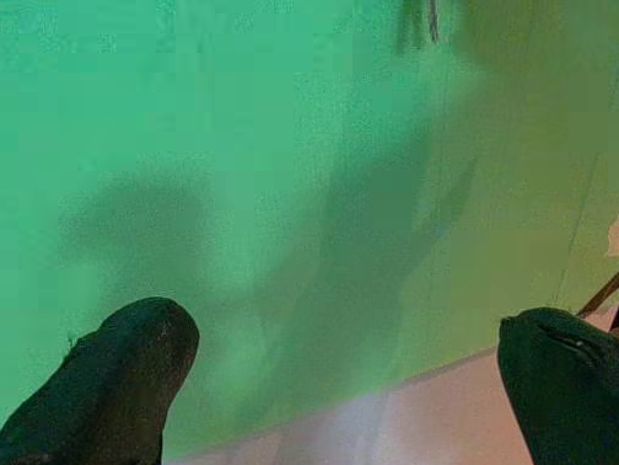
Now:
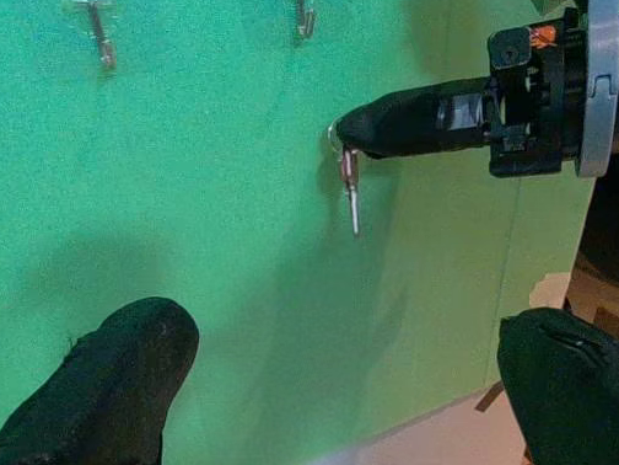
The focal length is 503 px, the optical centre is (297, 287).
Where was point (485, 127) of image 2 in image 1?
moved
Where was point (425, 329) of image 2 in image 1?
[494, 260]
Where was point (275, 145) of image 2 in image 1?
[349, 50]
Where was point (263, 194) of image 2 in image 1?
[334, 106]
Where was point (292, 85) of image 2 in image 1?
out of view
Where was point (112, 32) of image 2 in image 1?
out of view
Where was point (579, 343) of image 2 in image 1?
on the gripper
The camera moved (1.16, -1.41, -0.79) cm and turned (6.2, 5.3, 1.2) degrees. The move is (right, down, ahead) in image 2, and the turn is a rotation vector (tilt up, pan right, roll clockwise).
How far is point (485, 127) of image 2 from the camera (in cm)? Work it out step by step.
Same point in image 1: it moved, so can't triangulate
Estimated depth ≈ 21.5 cm
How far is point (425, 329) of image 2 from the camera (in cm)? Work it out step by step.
Same point in image 1: (494, 260)
Lens distortion: small
Corrected for the turn = (494, 260) rotated by (-6.2, -5.3, -1.2) degrees = (442, 311)
Shift in y = 311 − 329 = -18 px
Pixels from centre = 311 − 287 = 24 px
Depth = (focal length × move down − pixels from centre × move ahead) / shift = (503 × (-1.41) − 24 × (-0.79)) / (-18) = (-709.23 − (-18.96)) / (-18) = -690.27 / (-18) = 38.3 cm
